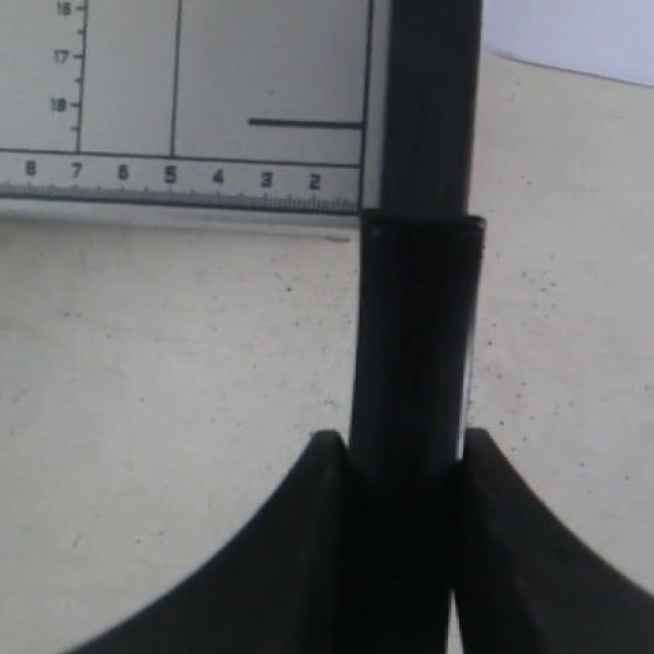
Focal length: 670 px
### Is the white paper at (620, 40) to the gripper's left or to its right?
Right for the white paper at (620, 40).

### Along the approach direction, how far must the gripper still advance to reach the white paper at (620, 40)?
68 mm in the pointing direction.

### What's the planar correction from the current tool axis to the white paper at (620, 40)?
You'd move 53 mm to the right and 73 mm up.

